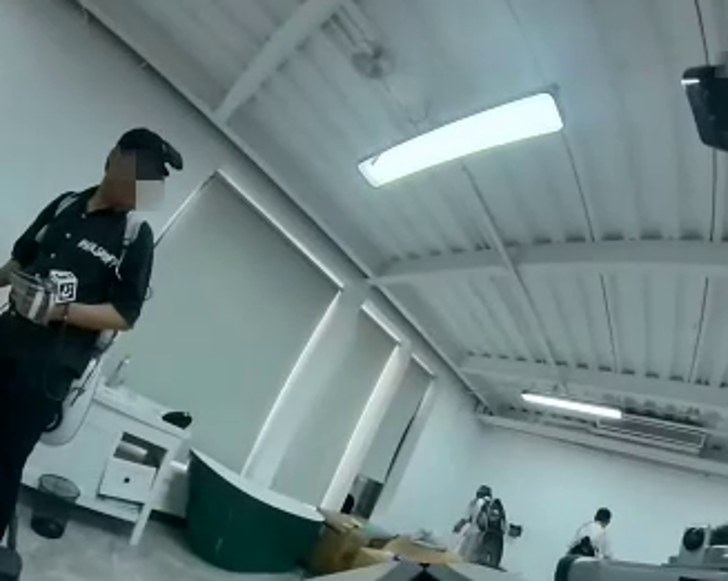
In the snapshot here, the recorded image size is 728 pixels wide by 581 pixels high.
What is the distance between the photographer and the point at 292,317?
314.5 centimetres

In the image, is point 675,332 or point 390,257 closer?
point 675,332

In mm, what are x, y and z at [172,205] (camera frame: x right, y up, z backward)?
(-1447, 694, -2556)

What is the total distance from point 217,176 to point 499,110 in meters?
2.243

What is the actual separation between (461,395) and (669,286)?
9.919 ft

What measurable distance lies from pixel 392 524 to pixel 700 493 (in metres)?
3.924

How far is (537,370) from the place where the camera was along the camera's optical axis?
3346 millimetres

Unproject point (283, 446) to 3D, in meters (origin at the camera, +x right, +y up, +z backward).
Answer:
(-0.760, -1.348, -2.782)

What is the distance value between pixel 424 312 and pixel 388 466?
1914 millimetres

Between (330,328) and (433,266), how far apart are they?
113.9 centimetres

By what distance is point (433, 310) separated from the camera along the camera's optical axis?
3.739 m

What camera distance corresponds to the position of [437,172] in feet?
7.455

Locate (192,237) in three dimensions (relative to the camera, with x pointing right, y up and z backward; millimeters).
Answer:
(-1331, 459, -2654)

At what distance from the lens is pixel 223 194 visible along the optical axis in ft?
9.293

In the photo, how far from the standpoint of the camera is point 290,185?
112.01 inches

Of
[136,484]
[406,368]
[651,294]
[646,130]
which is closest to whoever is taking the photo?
[646,130]

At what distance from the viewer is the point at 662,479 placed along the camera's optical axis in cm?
264.4

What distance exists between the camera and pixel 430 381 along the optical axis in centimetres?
410.2

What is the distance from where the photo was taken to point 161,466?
1.735 meters

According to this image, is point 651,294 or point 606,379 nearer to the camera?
point 651,294

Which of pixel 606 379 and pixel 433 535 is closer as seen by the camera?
pixel 433 535

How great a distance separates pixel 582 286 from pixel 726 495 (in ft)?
11.260

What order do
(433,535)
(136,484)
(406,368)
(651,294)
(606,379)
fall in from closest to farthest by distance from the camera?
(136,484) < (651,294) < (433,535) < (606,379) < (406,368)
